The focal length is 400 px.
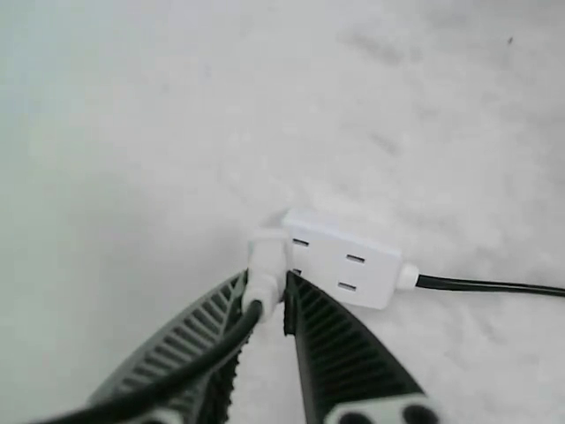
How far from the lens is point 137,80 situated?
7.14 inches

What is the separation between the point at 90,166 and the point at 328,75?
0.402ft

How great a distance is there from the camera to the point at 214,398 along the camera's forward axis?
0.277ft

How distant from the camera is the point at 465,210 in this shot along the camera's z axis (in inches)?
6.27

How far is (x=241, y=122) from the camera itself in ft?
0.570

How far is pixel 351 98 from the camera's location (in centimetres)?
16.1

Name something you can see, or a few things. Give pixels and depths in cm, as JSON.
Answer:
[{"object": "white two-prong plug", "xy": [267, 256], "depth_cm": 13.0}, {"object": "white outlet socket", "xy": [349, 269], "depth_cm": 16.5}]

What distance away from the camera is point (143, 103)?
0.600ft

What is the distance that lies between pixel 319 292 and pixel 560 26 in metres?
0.126

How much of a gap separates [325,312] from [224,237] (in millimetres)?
86

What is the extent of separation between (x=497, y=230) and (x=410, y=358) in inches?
2.63

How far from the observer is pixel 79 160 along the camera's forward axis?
197mm

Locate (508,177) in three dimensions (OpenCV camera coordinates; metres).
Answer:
(0.086, -0.014, 0.153)

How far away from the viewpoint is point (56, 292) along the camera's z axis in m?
0.218

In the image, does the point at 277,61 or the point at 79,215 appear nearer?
the point at 277,61

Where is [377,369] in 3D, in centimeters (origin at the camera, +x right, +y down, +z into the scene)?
(2.1, 3.5, 8.9)

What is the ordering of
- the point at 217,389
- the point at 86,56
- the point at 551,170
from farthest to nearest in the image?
the point at 86,56, the point at 551,170, the point at 217,389

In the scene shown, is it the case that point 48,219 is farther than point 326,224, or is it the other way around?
point 48,219
